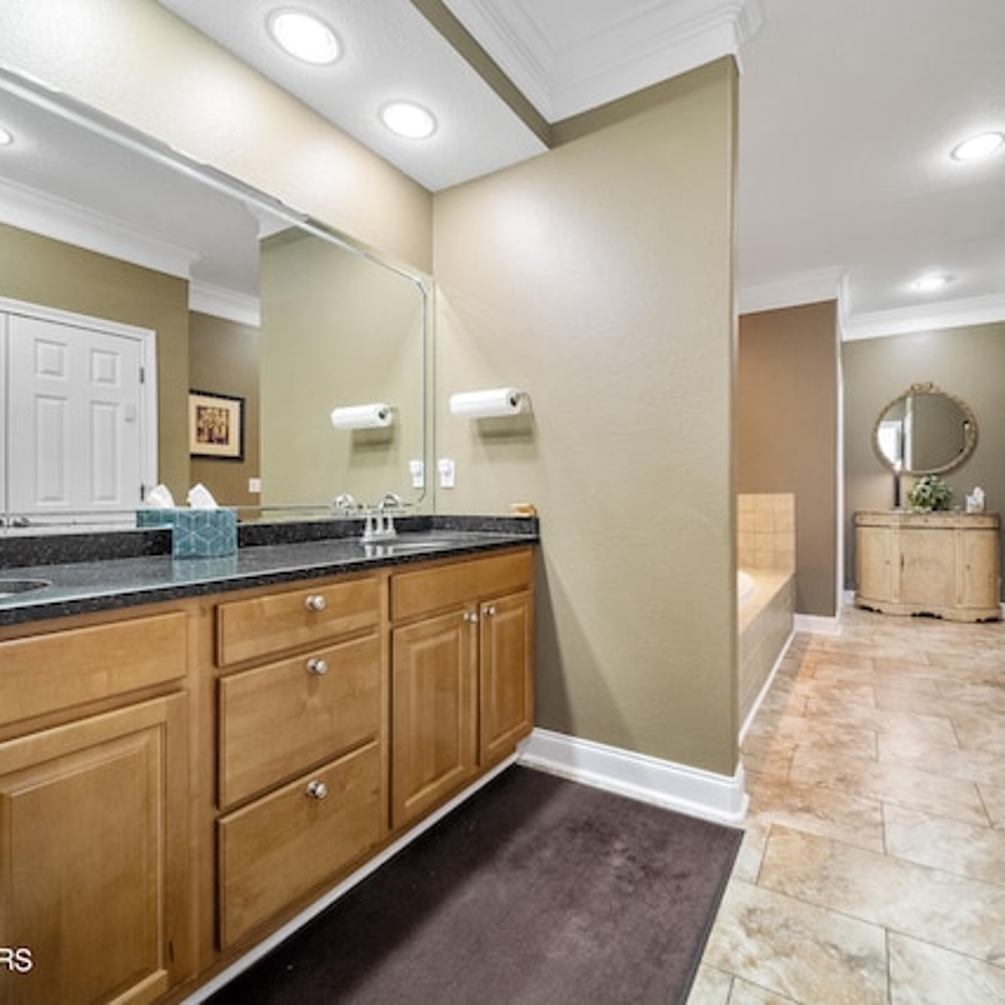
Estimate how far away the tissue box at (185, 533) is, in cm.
146.8
